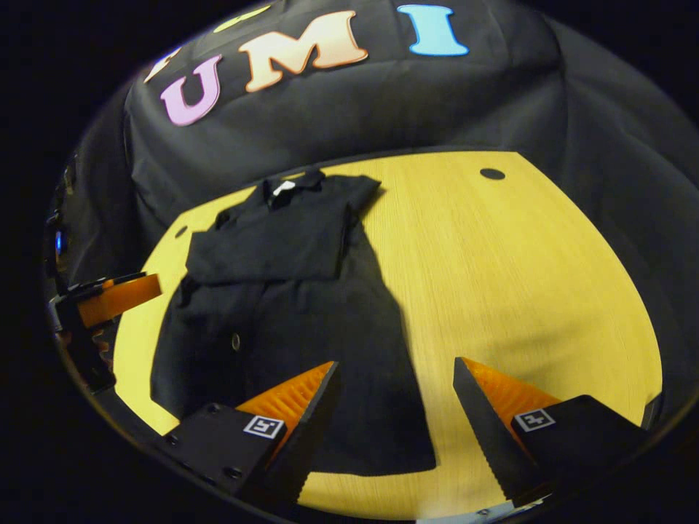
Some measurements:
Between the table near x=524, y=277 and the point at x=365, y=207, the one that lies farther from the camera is the point at x=365, y=207.
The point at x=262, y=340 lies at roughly 8.7 inches from the camera.
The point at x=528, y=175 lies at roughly 13.1 inches from the camera.
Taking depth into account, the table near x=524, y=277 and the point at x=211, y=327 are 14.1 inches apart.
